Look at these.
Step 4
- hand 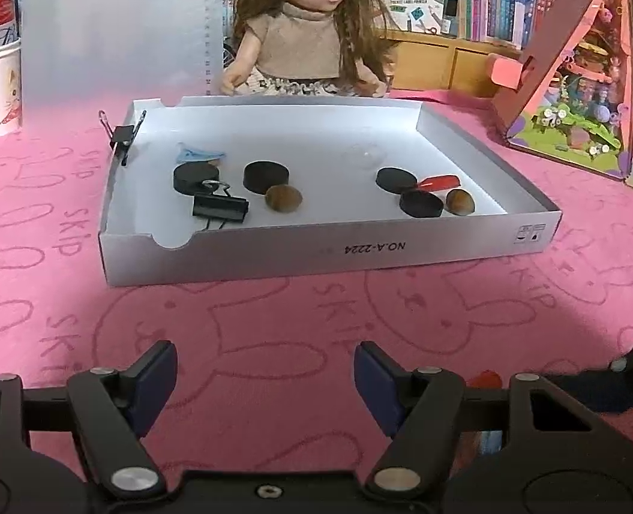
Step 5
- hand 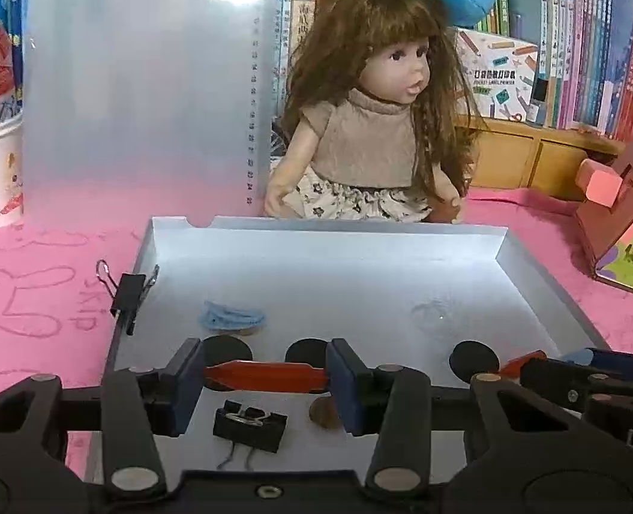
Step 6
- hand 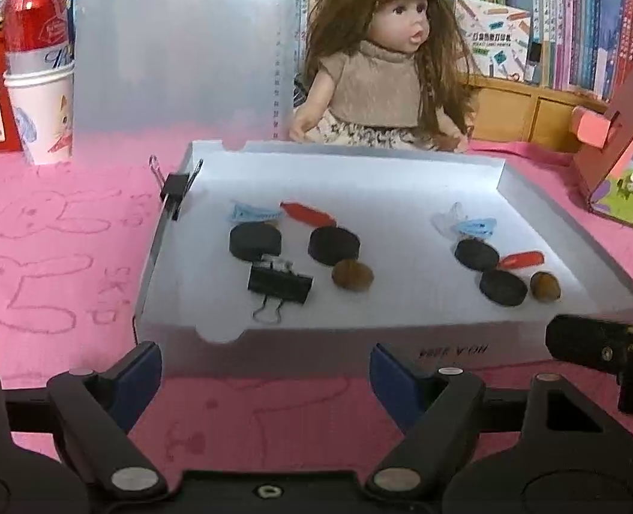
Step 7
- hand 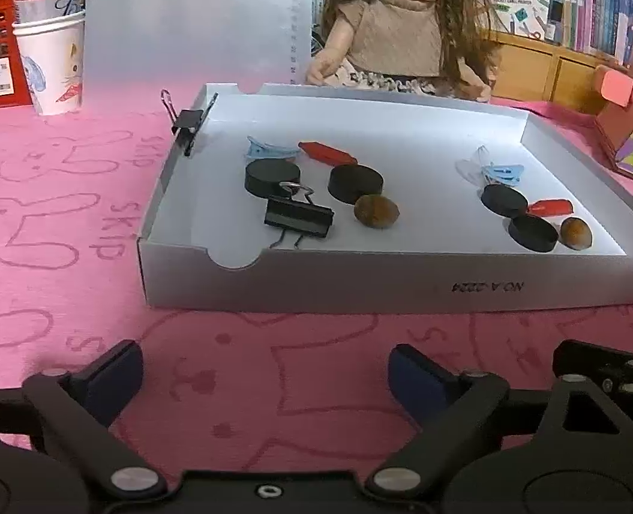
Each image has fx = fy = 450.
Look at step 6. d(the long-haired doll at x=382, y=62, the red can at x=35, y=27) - 33.5 cm
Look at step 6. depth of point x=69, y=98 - 37.9 cm
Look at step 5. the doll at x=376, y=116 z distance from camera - 36.9 cm
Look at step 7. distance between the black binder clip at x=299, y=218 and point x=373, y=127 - 17.1 cm
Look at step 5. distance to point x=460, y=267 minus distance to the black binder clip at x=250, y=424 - 16.6 cm
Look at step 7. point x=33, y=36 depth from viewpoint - 31.8 cm
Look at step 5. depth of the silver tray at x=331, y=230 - 34.5 cm
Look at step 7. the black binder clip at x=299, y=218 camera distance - 23.0 cm
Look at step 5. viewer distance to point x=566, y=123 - 52.3 cm
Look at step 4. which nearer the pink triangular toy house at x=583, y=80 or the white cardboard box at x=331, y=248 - the white cardboard box
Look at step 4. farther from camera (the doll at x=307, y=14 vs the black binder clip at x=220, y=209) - the doll
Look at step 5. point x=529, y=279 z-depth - 34.3 cm
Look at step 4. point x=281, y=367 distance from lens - 20.0 cm
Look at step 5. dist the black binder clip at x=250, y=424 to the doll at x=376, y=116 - 27.3 cm
